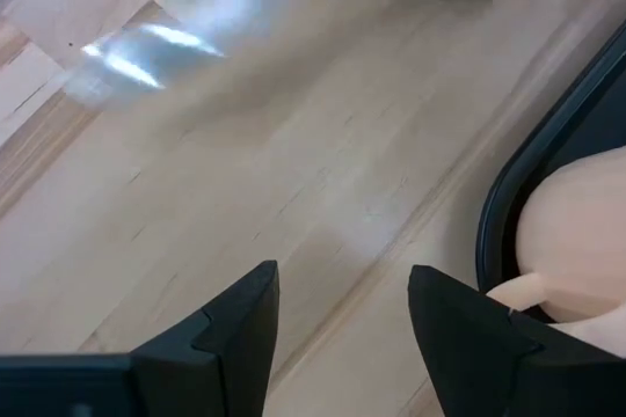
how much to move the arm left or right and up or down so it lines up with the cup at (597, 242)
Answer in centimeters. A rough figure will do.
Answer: 9 centimeters right / 0 centimeters up
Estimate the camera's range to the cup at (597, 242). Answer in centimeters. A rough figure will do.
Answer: 13 centimeters
